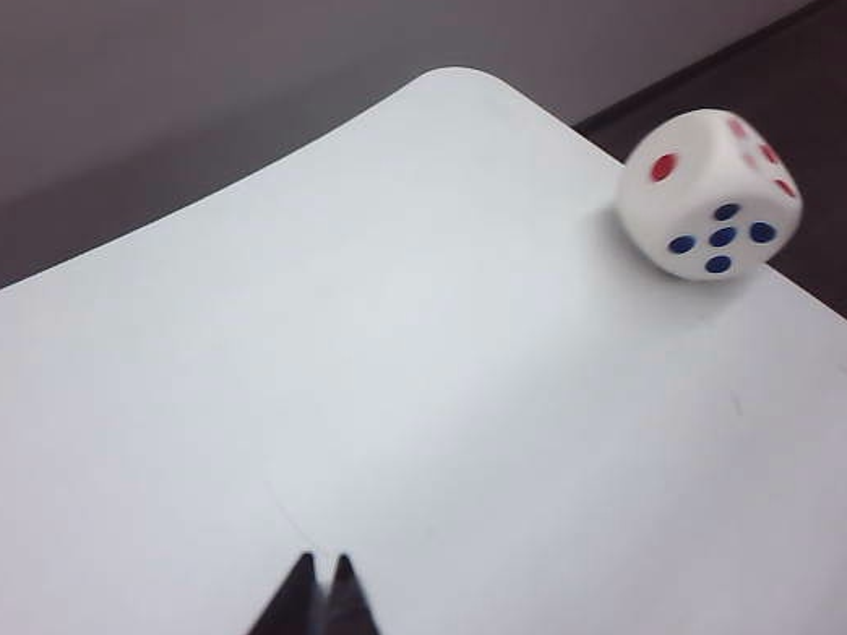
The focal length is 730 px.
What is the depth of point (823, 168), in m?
1.753
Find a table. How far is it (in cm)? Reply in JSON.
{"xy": [349, 385], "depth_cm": 41.3}
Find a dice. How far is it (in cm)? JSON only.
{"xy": [708, 192], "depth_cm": 43.1}
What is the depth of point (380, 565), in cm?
34.9
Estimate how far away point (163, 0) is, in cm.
74.6
